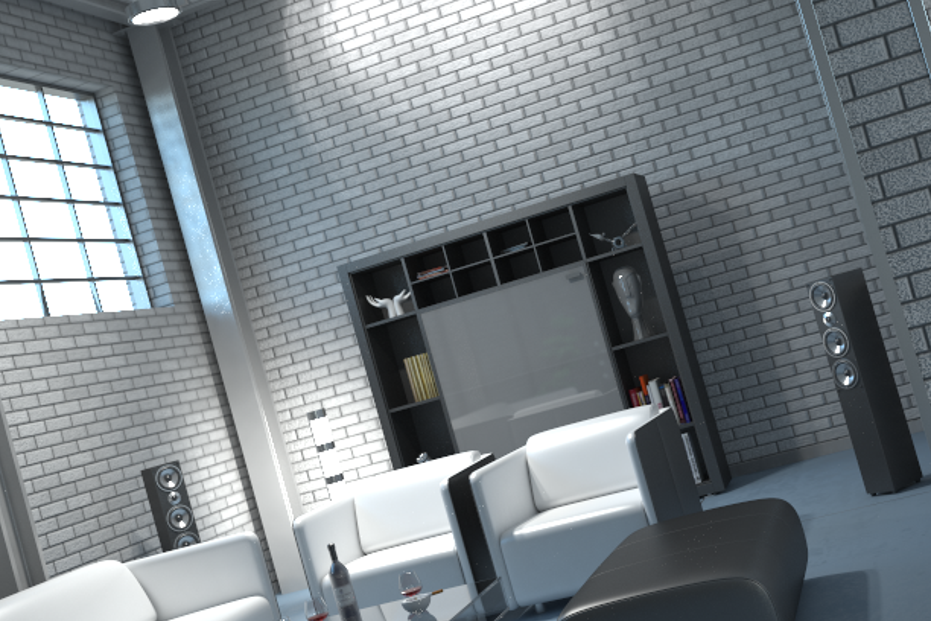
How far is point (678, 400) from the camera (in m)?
7.907
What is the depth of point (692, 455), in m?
7.857
